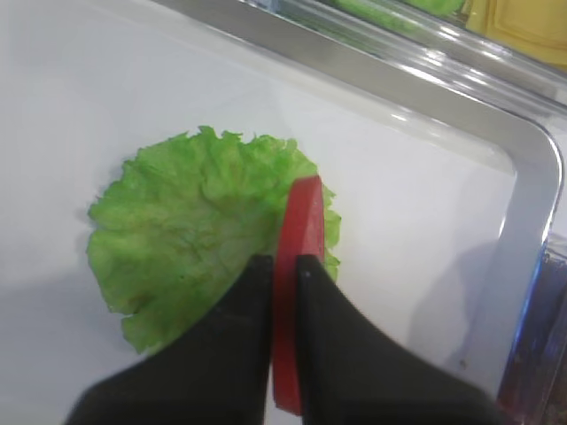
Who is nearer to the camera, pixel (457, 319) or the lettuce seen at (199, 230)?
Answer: the lettuce seen at (199, 230)
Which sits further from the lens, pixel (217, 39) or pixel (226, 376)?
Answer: pixel (217, 39)
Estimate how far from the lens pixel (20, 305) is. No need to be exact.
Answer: 8 inches
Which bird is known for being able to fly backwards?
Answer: The hummingbird can fly backwards.
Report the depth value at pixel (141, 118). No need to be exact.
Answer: 9 inches
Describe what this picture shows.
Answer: A frilly green lettuce leaf lies on a white surface beneath a red and black gripper, with metal-rimmed containers along the top and right.
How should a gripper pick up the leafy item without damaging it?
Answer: Grip it lightly and lift slowly, since it is thin and tears or bruises easily.
